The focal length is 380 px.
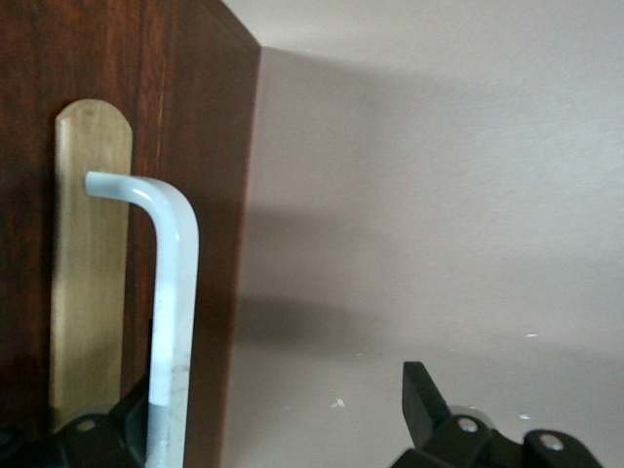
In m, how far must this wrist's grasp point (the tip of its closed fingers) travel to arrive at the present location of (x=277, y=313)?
0.11

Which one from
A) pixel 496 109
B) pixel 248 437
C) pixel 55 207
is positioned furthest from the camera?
pixel 248 437

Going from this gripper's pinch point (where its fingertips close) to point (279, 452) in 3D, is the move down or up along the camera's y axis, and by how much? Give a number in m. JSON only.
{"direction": "down", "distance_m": 0.102}

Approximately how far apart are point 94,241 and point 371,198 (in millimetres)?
170

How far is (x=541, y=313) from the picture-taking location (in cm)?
23.8

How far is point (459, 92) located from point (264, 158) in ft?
0.43

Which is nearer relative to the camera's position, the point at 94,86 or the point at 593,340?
the point at 94,86

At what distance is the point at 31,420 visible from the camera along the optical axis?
0.12 m

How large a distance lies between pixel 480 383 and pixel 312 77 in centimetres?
23.2

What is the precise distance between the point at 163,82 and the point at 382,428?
25.6 centimetres

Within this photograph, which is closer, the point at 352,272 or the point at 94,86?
the point at 94,86

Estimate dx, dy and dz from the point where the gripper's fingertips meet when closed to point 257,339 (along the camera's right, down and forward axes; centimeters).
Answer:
(-3.2, 1.3, 11.6)

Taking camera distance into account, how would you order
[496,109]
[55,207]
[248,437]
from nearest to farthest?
1. [55,207]
2. [496,109]
3. [248,437]

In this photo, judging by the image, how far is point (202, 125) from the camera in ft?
0.63

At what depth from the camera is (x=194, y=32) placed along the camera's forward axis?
0.17 meters

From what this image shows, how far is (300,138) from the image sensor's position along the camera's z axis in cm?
25.6

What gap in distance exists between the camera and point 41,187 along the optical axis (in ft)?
0.36

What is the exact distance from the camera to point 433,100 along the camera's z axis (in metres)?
0.24

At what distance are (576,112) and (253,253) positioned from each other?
222 millimetres

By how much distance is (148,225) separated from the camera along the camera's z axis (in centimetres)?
15.4

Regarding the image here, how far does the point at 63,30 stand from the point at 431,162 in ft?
0.65

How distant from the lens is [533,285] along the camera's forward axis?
0.777ft

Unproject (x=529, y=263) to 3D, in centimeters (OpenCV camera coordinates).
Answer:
(13.5, 1.6, 23.6)

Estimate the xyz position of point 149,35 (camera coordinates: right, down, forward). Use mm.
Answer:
(-63, -77, 142)

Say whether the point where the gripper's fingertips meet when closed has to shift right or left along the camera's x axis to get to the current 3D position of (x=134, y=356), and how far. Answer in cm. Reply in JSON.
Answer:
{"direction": "left", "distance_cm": 6.5}

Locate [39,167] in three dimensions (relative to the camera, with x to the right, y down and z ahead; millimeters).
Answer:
(-79, -20, 107)
